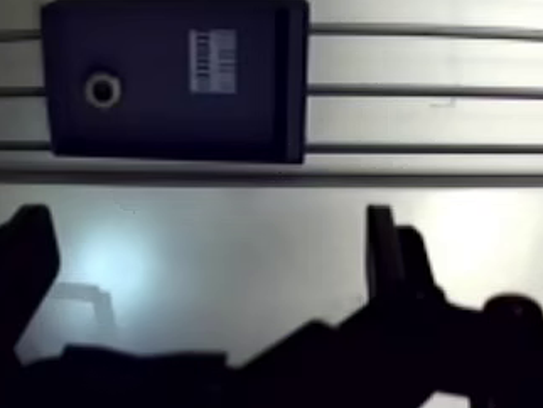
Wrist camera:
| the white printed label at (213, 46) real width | 3.8 centimetres |
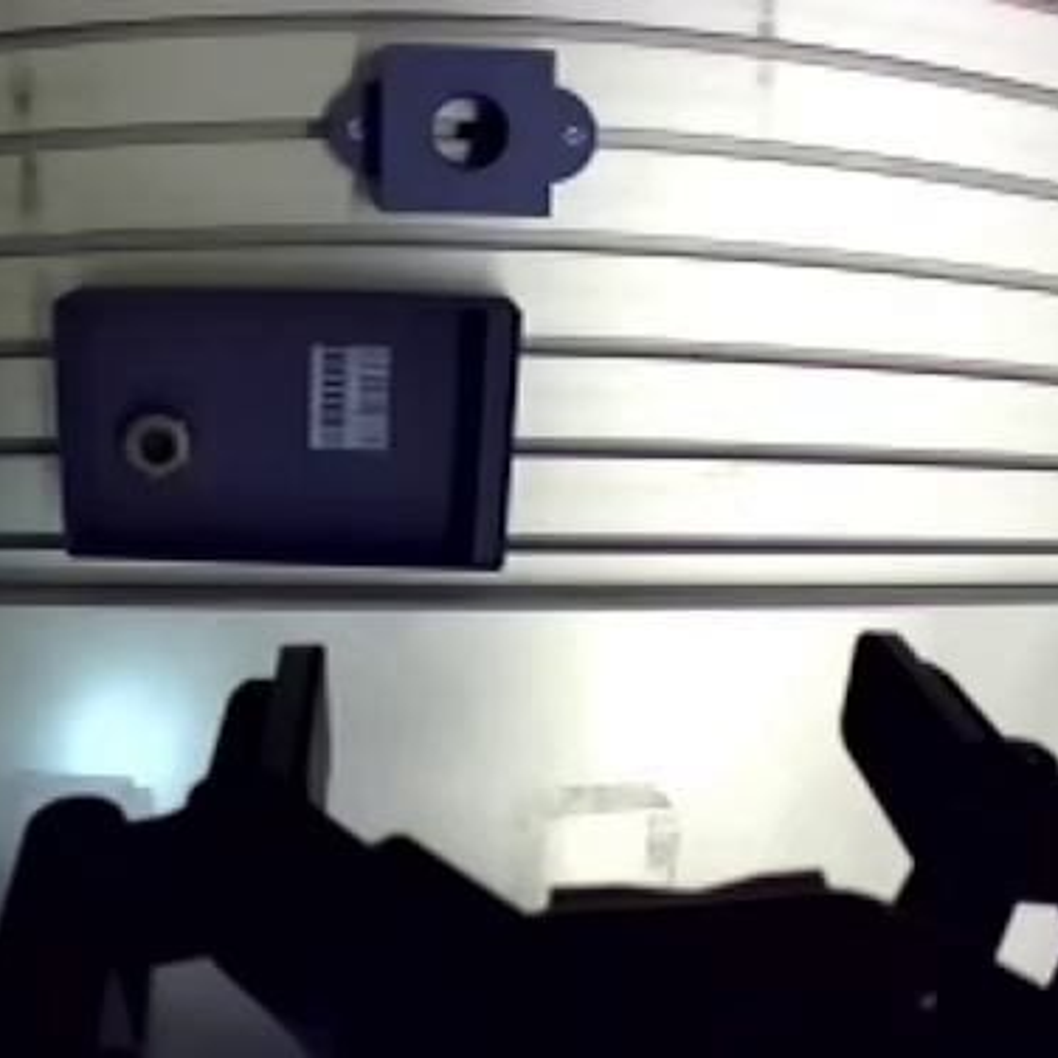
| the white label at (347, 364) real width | 3.7 centimetres |
